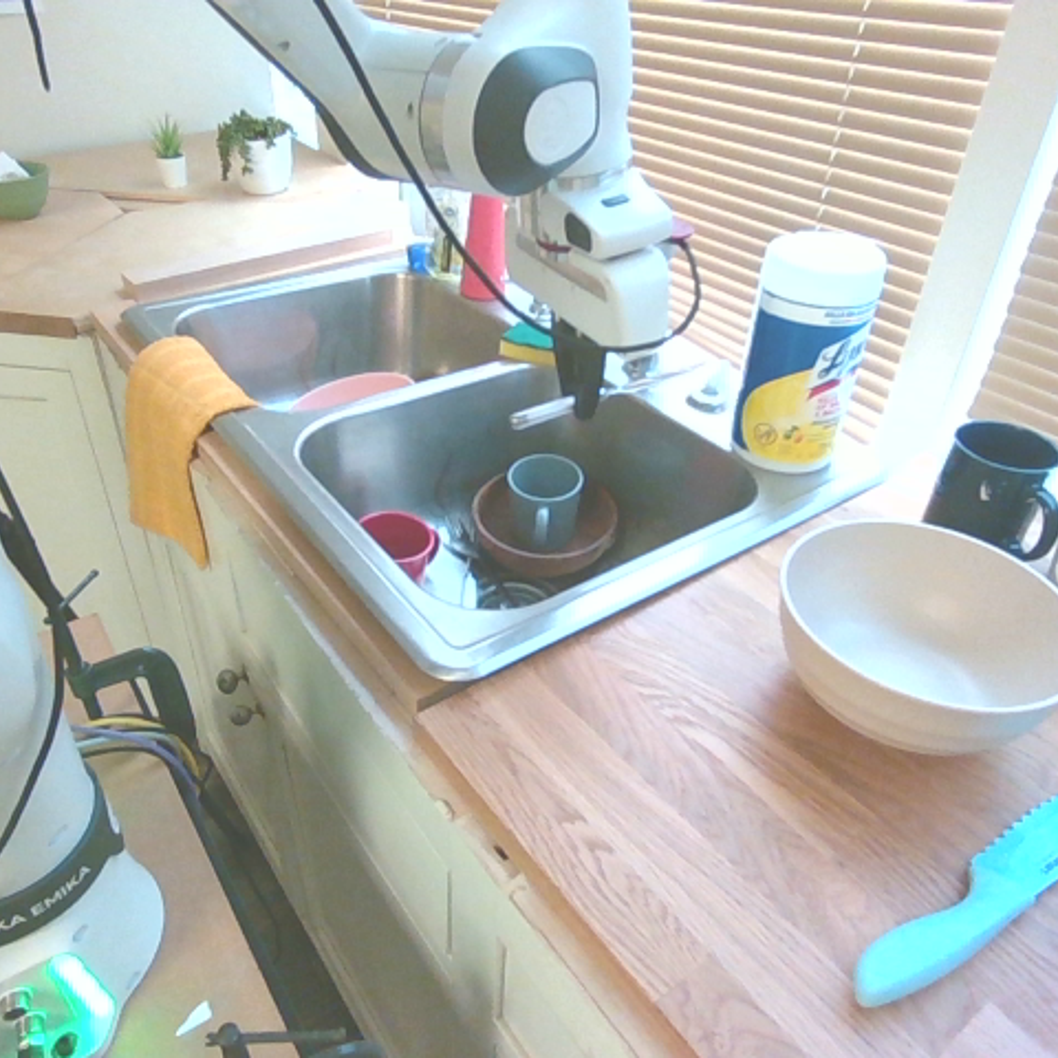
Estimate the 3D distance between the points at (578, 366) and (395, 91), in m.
0.27
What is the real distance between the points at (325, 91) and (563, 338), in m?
0.28
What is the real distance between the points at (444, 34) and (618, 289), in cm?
19.9
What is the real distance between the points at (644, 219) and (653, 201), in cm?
2.3
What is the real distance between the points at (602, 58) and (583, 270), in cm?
14.5
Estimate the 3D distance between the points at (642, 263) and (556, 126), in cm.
12.1
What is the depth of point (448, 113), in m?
0.53
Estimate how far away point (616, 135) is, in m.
0.60
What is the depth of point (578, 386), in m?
0.75
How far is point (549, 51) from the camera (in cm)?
52.1
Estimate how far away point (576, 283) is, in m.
0.67
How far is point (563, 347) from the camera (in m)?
0.75
